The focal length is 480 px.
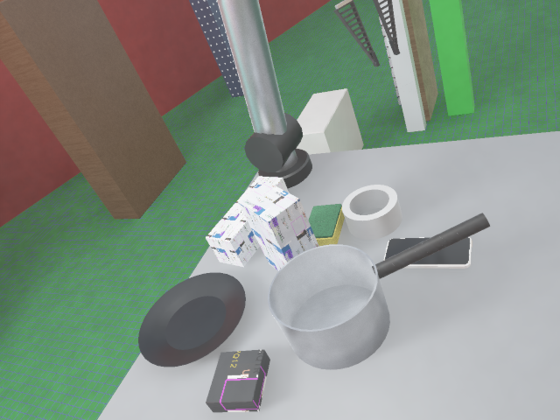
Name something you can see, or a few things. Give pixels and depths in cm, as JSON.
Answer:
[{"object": "box", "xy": [239, 381], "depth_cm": 71.1}, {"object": "sponge", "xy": [326, 223], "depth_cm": 92.2}, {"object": "plate", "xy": [192, 319], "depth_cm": 88.7}]

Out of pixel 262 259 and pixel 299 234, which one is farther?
pixel 262 259

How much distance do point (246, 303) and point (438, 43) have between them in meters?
1.732

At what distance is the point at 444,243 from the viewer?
2.219 ft

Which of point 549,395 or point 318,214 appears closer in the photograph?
point 549,395

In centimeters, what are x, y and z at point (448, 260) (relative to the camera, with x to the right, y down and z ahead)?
(27.4, 8.2, 77.9)

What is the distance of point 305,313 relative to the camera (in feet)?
2.633

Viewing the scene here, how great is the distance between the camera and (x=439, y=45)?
2.138 metres

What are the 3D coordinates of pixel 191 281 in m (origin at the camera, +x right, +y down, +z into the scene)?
(-0.176, 0.142, 0.952)

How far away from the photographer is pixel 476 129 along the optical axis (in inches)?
86.12

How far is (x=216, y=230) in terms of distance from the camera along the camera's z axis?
96.4cm

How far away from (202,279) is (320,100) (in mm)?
1480

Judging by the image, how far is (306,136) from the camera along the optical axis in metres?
2.033

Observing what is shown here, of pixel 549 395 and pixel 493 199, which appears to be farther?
pixel 493 199

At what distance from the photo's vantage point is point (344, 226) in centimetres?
95.0

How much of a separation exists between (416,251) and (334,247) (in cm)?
13.7

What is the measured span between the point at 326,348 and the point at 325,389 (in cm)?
6.3

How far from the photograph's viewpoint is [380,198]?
3.071 feet
